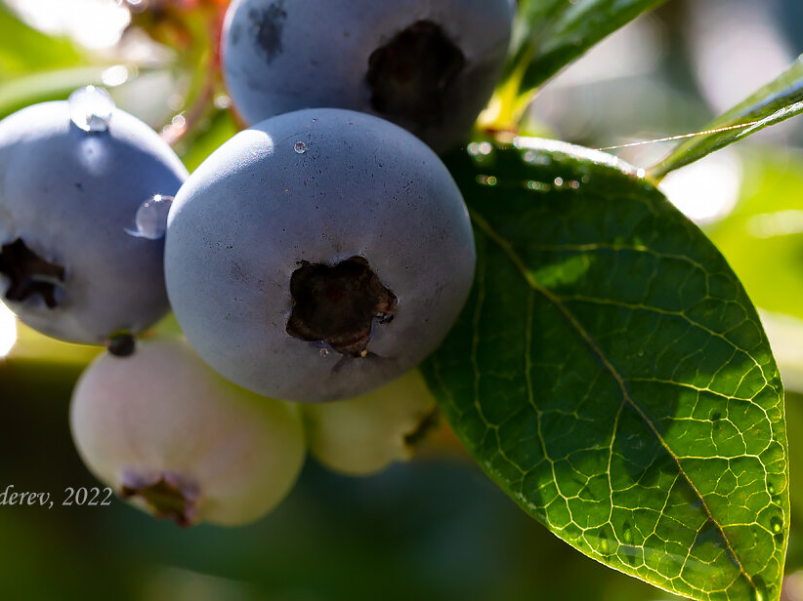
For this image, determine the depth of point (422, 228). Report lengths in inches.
2.7

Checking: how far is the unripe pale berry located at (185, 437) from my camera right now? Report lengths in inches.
3.1

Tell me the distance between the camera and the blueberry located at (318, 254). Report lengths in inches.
2.6

